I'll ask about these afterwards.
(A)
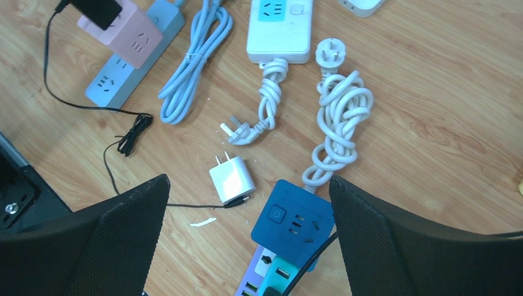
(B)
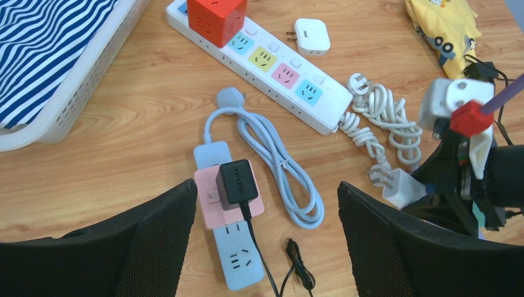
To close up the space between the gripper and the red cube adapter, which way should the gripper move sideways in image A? Left
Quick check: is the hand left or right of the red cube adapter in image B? Left
